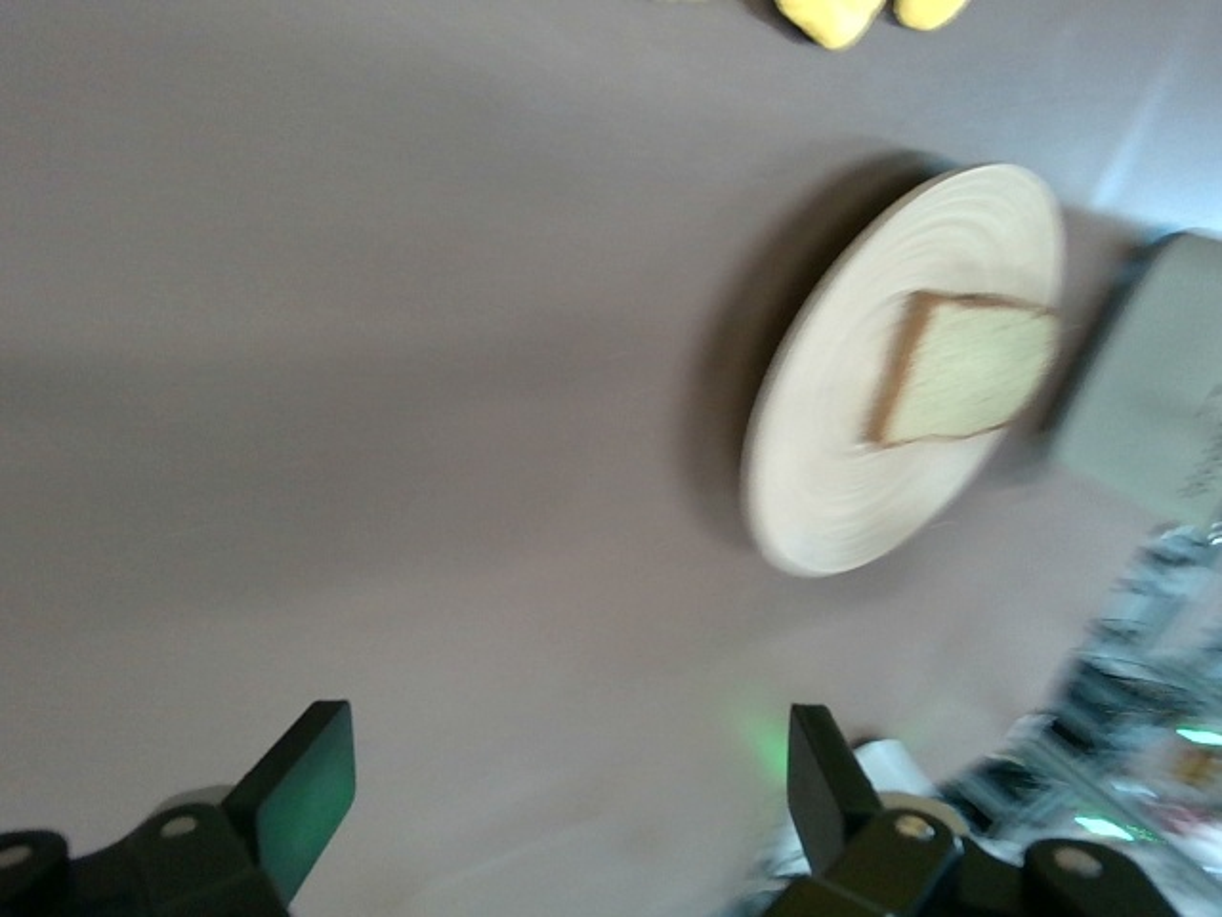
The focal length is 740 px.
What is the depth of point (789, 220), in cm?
41.4
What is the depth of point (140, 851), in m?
0.099
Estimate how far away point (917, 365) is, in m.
0.503
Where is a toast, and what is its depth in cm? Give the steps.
Position in the image: (965, 367)
Opposite edges: (944, 438), (988, 296)
Apparent size = √((988 − 944)² + (438 − 296)²) = 149 px
True size ≈ 11.0 cm
Distance = focal length × true size / apparent size = 740 × 11.0 / 149 = 54.6 cm
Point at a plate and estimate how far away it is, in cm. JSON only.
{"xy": [841, 459], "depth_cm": 53.2}
